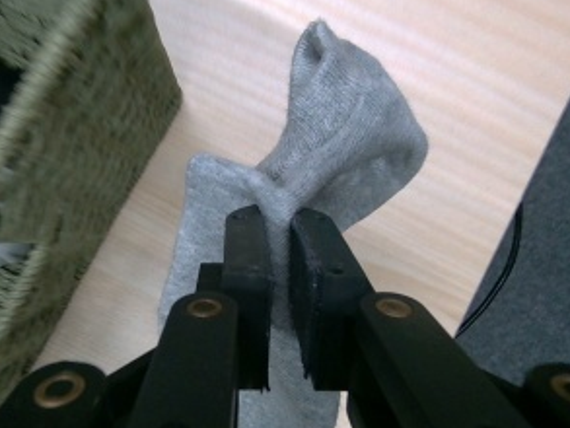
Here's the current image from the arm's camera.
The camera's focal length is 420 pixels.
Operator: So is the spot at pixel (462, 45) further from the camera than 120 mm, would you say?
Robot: yes
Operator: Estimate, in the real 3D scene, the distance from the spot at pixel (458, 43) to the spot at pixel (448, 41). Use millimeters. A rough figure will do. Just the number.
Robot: 5
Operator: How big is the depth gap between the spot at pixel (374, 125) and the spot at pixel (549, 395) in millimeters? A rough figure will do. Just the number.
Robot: 58
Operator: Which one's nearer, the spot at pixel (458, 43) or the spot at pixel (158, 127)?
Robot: spot at pixel (158, 127)
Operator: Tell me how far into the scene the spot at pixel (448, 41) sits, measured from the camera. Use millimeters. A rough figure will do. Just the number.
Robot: 239
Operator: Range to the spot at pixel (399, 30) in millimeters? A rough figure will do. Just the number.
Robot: 236
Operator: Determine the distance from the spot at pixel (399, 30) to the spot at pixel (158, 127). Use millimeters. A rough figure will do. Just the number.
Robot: 140
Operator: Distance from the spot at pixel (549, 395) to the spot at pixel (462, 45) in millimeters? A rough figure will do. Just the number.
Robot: 223
